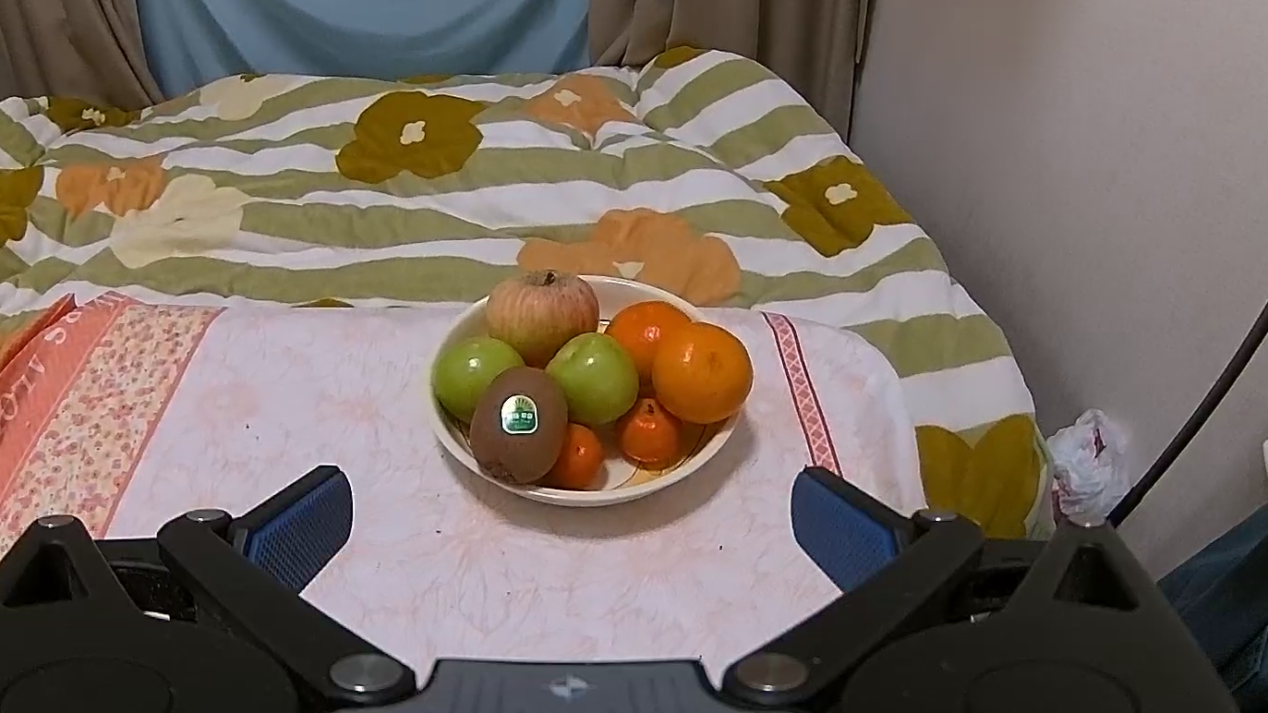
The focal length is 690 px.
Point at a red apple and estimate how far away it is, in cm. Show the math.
Location: (537, 310)
Edges: (500, 340), (584, 281)
Span in the image = √((584 - 500)² + (340 - 281)²) = 103 px
True span ≈ 6.6 cm
Distance = focal length · true span / span in the image = 690 · 6.6 / 103 = 44.2 cm
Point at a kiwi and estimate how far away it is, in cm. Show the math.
Location: (517, 431)
Edges: (500, 479), (539, 370)
Span in the image = √((539 - 500)² + (479 - 370)²) = 116 px
True span ≈ 6.2 cm
Distance = focal length · true span / span in the image = 690 · 6.2 / 116 = 36.9 cm
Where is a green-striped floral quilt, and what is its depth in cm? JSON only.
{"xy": [692, 176], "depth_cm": 98.5}
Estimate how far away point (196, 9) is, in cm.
144.0
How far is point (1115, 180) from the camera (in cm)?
69.9
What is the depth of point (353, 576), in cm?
34.6
